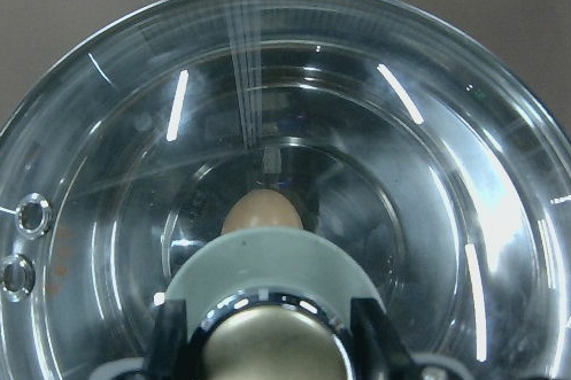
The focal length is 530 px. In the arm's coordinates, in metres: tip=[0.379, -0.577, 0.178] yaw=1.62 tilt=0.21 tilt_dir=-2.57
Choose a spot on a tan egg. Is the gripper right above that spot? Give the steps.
Tan egg: pixel (262, 208)
Where the gripper would land: (268, 332)
Error right in the image ≈ -0.005 m
Error up in the image ≈ 0.031 m
Image right, in the arm's axes = (cos(yaw), sin(yaw)) = (cos(1.62), sin(1.62)) = (-0.049, 0.999)
Image up, in the arm's axes = (-sin(yaw), cos(yaw)) = (-0.999, -0.049)
Move = error right × image right + error up × image up = -0.005 × (-0.049, 0.999) + 0.031 × (-0.999, -0.049) = (-0.031, -0.007) m
New position = tip + move = (0.379, -0.577) + (-0.031, -0.007) = (0.348, -0.584) m
Length of the move = √((-0.031)² + (-0.007)²) = 0.032 m
Lined up (within 0.02 m)? 0.032 ≥ 0.02, so no
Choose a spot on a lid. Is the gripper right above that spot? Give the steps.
Lid: pixel (164, 82)
Where the gripper would land: (268, 332)
Error right in the image ≈ -0.044 m
Error up in the image ≈ 0.088 m
Image right, in the arm's axes = (cos(yaw), sin(yaw)) = (cos(1.62), sin(1.62)) = (-0.049, 0.999)
Image up, in the arm's axes = (-sin(yaw), cos(yaw)) = (-0.999, -0.049)
Move = error right × image right + error up × image up = -0.044 × (-0.049, 0.999) + 0.088 × (-0.999, -0.049) = (-0.086, -0.048) m
New position = tip + move = (0.379, -0.577) + (-0.086, -0.048) = (0.293, -0.625) m
Length of the move = √((-0.086)² + (-0.048)²) = 0.098 m
Lined up (within 0.02 m)? 0.098 ≥ 0.02, so no
